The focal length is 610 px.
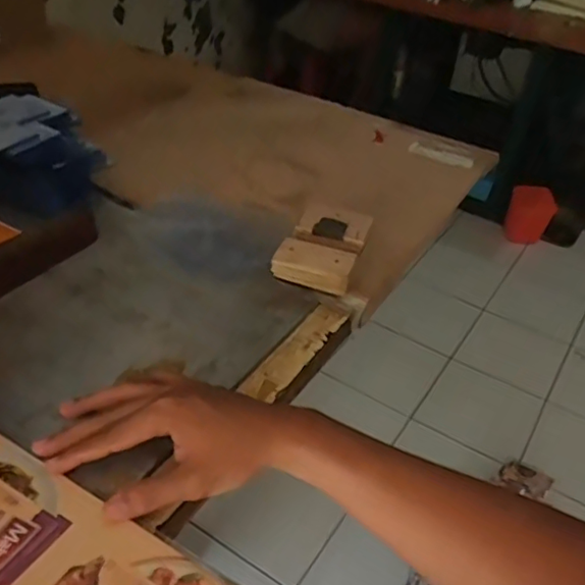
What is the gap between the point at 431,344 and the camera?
6.795ft

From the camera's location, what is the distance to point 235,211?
0.764 meters

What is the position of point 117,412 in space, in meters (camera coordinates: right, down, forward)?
(-0.129, 0.088, 0.446)

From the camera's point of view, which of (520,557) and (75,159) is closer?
(520,557)

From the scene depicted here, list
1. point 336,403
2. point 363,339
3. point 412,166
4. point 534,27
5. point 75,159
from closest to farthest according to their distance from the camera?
point 75,159 < point 412,166 < point 336,403 < point 363,339 < point 534,27

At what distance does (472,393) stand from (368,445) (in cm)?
149.7

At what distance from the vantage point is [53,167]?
695 millimetres

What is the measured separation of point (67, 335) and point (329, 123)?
1.874 ft

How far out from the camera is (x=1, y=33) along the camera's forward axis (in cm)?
114.2

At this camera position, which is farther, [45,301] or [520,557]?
[45,301]

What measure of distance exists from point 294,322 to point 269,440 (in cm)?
18.3

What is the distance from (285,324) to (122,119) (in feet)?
1.739

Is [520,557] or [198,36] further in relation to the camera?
[198,36]

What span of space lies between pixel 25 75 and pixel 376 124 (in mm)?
619

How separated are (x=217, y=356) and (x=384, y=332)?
1.510 metres

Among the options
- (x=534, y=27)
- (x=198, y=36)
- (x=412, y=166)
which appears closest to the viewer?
(x=412, y=166)

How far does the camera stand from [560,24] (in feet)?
7.564

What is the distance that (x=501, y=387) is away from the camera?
1.855 meters

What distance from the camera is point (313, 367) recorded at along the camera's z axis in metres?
0.580

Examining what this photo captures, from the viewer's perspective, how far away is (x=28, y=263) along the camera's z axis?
1.712ft

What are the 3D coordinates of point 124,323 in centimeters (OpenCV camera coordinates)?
(-15.9, 3.0, 57.8)

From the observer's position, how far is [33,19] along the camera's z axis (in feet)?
3.846

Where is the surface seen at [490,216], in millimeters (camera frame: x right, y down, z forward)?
(856, -327, 2626)
